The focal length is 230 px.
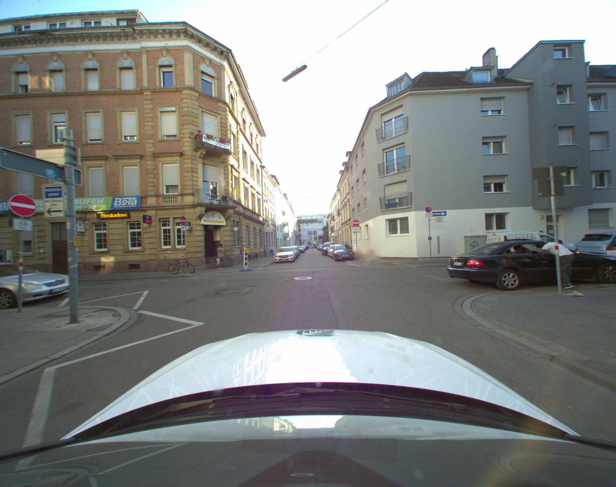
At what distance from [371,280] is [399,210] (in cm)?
978

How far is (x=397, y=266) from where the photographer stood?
1377 cm

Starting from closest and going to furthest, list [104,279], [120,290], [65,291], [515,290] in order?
1. [515,290]
2. [65,291]
3. [120,290]
4. [104,279]

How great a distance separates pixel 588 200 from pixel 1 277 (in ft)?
95.9

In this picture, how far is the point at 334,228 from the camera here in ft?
177

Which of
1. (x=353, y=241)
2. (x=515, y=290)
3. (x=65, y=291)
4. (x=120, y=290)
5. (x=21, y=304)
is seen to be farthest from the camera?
(x=353, y=241)

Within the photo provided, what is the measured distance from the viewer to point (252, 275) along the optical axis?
11.5 meters

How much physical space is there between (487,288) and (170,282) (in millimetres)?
12293

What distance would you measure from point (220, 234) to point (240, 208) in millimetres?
3796

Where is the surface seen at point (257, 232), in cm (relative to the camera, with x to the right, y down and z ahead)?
(-649, -114, 2745)

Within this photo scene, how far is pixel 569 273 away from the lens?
6.56 meters

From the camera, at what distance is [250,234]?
78.9 ft

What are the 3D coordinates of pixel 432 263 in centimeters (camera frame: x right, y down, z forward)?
(751, 130, 1445)

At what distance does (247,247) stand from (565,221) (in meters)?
25.0

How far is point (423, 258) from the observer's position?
613 inches

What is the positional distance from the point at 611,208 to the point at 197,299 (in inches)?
1041

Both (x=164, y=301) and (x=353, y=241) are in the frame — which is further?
(x=353, y=241)

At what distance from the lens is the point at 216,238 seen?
1818cm

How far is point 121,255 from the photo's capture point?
1622cm

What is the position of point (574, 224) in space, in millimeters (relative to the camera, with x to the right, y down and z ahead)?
(18282, -1233, 16058)

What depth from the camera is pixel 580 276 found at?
6.63 metres

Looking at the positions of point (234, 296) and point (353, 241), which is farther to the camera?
point (353, 241)
